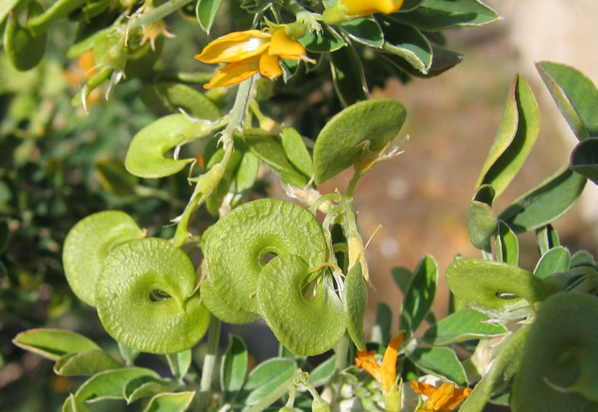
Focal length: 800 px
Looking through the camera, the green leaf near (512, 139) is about 9.8 cm away.
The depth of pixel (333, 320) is 9.4 cm.
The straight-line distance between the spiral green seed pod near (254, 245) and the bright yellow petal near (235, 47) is 2.4 cm.
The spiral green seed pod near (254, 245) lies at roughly 9.5 cm from the camera.
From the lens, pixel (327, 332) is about 9.3 cm away.
